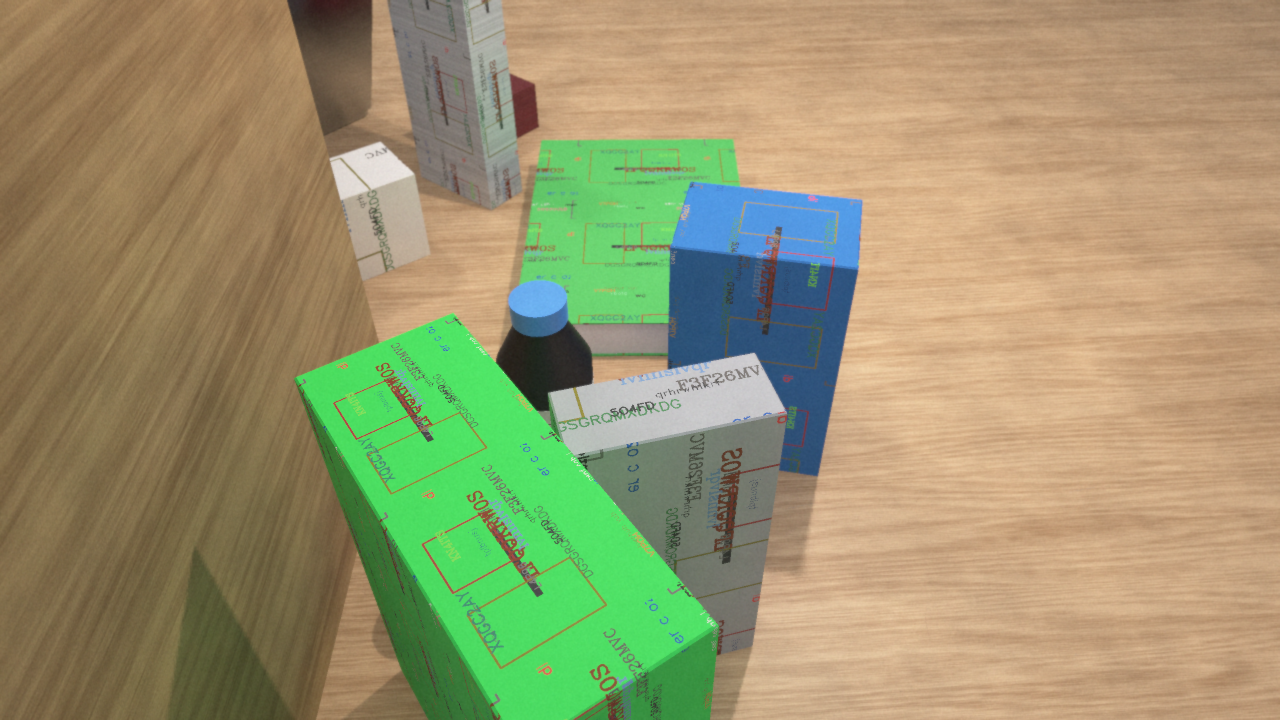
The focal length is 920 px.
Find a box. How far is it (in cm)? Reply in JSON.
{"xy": [768, 296], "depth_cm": 47.5}
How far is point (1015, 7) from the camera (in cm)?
108.1
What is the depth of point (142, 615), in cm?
29.4
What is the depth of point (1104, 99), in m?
0.913
